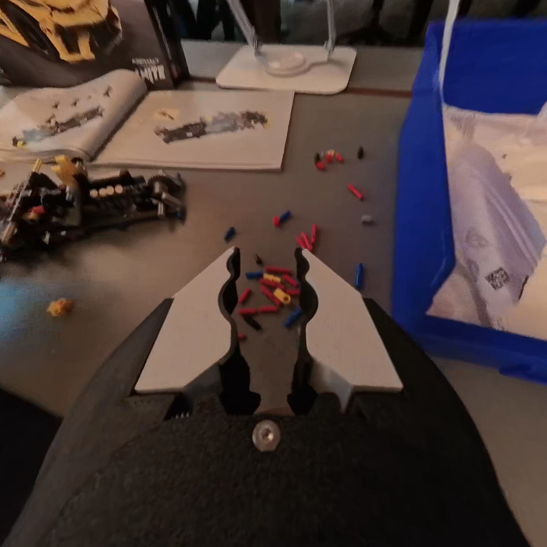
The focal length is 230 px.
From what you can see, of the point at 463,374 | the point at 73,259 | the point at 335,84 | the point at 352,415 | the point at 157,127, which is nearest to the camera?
the point at 352,415

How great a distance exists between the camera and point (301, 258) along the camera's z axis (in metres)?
0.125

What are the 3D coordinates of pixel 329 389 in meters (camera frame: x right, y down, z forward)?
(0.016, 0.033, 0.067)

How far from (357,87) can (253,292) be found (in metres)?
0.384

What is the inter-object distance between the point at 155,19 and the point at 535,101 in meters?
0.500

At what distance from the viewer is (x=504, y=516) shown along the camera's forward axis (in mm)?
42

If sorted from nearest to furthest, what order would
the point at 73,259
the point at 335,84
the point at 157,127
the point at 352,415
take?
1. the point at 352,415
2. the point at 73,259
3. the point at 157,127
4. the point at 335,84

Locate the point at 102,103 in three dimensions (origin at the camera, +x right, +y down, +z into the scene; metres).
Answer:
(-0.259, -0.257, 0.353)

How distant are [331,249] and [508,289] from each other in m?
0.125

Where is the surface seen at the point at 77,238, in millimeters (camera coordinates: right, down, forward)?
(-216, -39, 255)

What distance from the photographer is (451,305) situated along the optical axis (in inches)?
6.78

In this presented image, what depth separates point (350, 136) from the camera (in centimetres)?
31.3

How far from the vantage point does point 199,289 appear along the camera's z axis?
0.098 meters

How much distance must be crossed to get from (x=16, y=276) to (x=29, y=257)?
2.4 centimetres

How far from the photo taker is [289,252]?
229 mm

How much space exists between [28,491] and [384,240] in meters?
0.312

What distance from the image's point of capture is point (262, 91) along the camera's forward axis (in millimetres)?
384

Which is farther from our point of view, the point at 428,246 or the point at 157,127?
the point at 157,127

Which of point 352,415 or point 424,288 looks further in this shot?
point 424,288

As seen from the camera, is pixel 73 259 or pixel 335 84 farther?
pixel 335 84

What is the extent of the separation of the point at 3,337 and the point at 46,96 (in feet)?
1.564

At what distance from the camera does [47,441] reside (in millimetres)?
150

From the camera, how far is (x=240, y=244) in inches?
9.36
